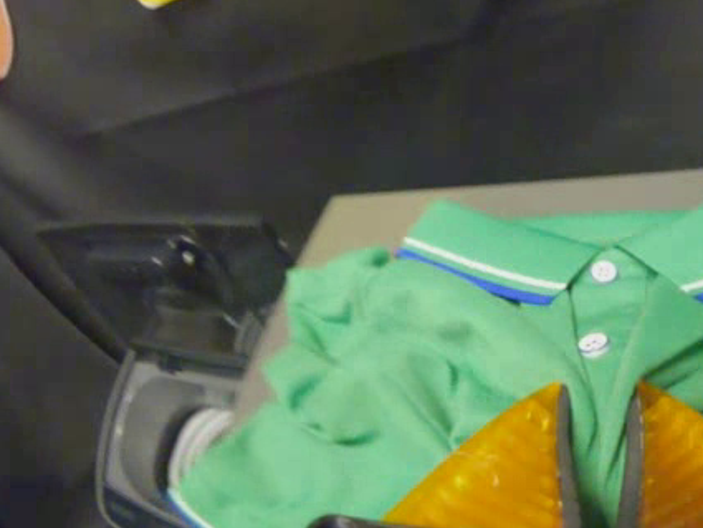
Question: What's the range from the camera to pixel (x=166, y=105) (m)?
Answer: 0.750 m

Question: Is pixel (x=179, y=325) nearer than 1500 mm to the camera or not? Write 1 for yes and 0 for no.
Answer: 1

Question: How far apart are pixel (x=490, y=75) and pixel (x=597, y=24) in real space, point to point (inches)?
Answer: 5.8 in

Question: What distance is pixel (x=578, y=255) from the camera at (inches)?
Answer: 7.9 in

